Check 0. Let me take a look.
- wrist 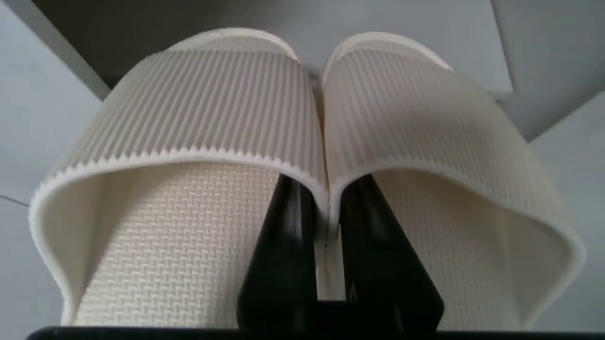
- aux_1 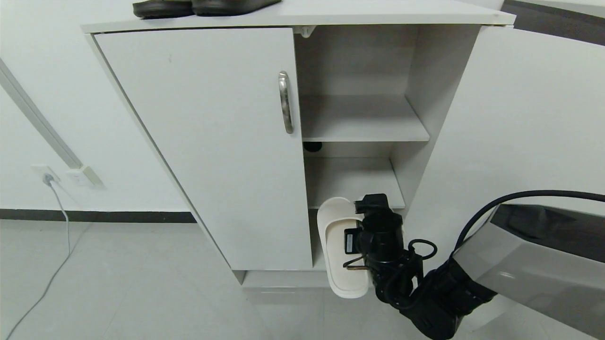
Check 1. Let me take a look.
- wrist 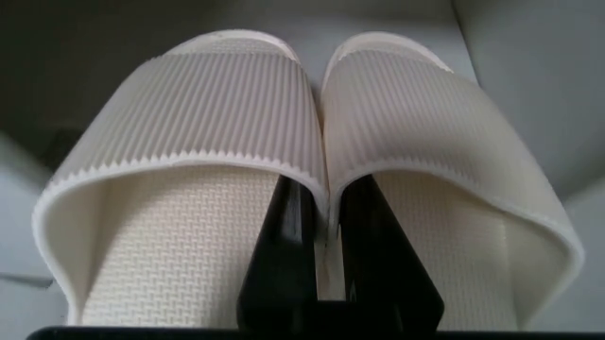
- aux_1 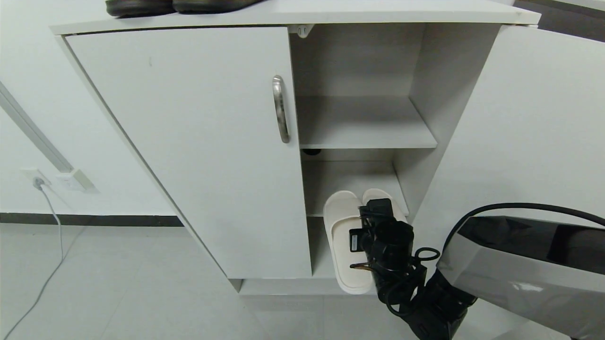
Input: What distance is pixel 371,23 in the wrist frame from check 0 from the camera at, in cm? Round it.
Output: 25 centimetres
